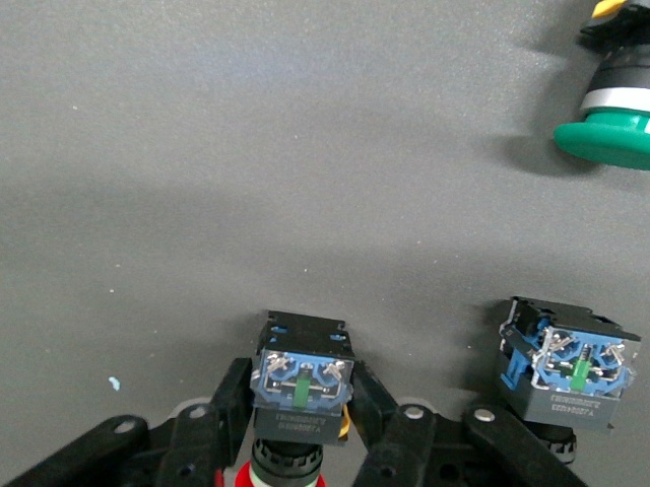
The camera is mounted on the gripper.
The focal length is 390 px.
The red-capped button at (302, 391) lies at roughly 14 centimetres from the camera.
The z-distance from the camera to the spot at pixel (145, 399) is 18 centimetres.
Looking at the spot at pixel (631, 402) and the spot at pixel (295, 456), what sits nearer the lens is the spot at pixel (295, 456).
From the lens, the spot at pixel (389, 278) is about 16 centimetres away.
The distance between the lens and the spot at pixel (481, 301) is 16 centimetres.
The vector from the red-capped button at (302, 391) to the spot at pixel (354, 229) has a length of 6 centimetres.
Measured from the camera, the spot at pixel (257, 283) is 16 centimetres away.
